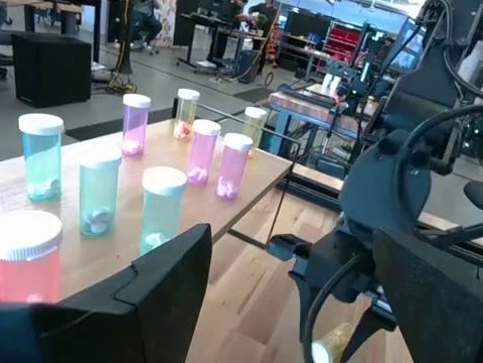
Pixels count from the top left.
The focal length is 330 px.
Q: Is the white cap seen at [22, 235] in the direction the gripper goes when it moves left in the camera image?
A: yes
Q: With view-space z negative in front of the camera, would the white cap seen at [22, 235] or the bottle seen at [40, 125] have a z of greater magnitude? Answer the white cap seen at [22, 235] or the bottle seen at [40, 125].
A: the bottle
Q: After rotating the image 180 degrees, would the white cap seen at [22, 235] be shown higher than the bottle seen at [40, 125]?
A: yes
